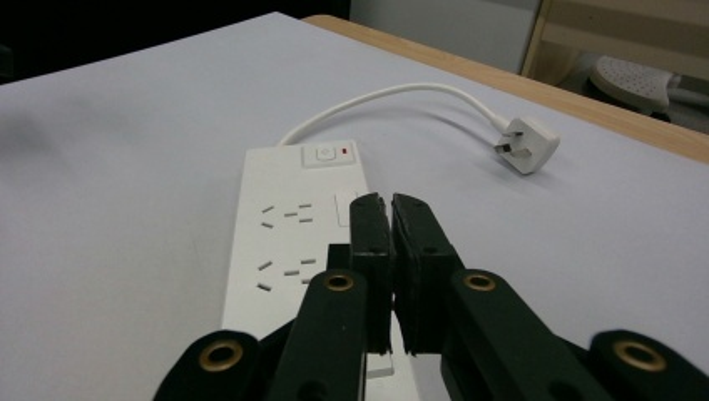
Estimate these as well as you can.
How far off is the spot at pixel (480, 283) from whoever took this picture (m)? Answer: 0.071
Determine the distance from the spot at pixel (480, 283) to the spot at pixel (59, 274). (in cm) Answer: 25.8
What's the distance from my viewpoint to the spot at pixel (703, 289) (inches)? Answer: 8.2
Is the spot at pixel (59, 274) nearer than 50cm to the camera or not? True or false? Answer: True
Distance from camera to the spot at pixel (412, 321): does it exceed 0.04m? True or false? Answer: True
